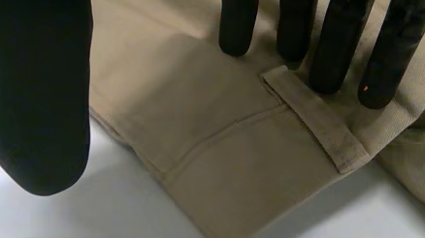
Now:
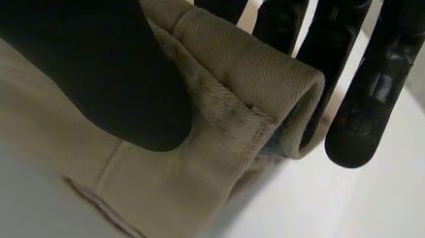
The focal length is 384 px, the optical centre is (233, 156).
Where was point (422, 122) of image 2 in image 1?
out of view
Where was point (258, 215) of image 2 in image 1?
out of view
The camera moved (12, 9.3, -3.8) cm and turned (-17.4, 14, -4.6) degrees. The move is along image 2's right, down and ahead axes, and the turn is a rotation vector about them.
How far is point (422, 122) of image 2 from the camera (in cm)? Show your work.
In image 1: out of view, so can't triangulate
Estimated depth ≈ 63.1 cm
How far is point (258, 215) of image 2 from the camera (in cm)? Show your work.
In image 1: out of view, so can't triangulate
Estimated depth ≈ 29.7 cm
